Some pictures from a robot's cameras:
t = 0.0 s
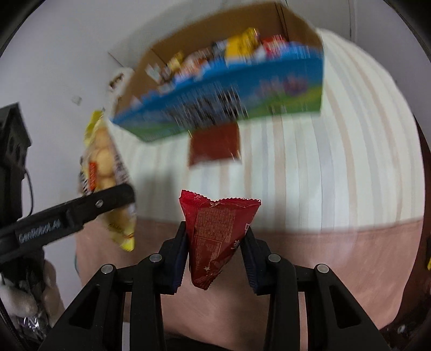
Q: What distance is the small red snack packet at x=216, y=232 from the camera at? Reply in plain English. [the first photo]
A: In camera coordinates, the small red snack packet at x=216, y=232 has a depth of 93 mm.
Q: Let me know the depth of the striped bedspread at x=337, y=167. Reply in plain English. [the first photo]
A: The distance from the camera to the striped bedspread at x=337, y=167 is 170 mm.
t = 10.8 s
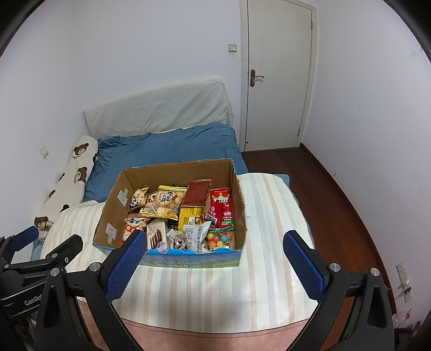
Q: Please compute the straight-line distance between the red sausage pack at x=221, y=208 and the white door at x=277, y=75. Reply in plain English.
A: The vector from the red sausage pack at x=221, y=208 to the white door at x=277, y=75 has a length of 1724 mm.
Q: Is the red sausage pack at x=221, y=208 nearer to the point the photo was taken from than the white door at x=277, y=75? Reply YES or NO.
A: YES
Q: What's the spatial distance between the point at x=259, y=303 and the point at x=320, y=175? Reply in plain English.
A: A straight line from the point at x=259, y=303 to the point at x=320, y=175 would be 1986 mm long.
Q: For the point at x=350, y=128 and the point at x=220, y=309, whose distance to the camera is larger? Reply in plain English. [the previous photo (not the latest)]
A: Comparing the point at x=220, y=309 and the point at x=350, y=128, the more distant object is the point at x=220, y=309.
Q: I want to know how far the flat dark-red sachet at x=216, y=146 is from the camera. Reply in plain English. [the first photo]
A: From the lens, the flat dark-red sachet at x=216, y=146 is about 268 mm away.
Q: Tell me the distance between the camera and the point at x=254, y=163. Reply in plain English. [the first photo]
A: The camera depth at the point at x=254, y=163 is 233 mm.
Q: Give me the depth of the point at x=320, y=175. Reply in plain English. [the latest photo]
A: The point at x=320, y=175 lies at roughly 1781 mm from the camera.
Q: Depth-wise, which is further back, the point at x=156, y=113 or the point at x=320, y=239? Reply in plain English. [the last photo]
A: Comparing the point at x=156, y=113 with the point at x=320, y=239, the object at greater depth is the point at x=156, y=113.
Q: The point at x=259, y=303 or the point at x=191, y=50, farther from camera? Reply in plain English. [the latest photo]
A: Between the point at x=191, y=50 and the point at x=259, y=303, the one that lies farther from the camera is the point at x=191, y=50.
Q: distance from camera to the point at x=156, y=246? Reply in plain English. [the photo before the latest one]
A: The photo places the point at x=156, y=246 at a depth of 272 mm.
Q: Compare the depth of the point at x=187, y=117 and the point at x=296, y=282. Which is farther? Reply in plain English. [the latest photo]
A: Of the point at x=187, y=117 and the point at x=296, y=282, the one sitting further away is the point at x=187, y=117.
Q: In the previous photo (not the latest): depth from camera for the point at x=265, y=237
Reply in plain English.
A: Measured from the camera, the point at x=265, y=237 is 201 mm away.
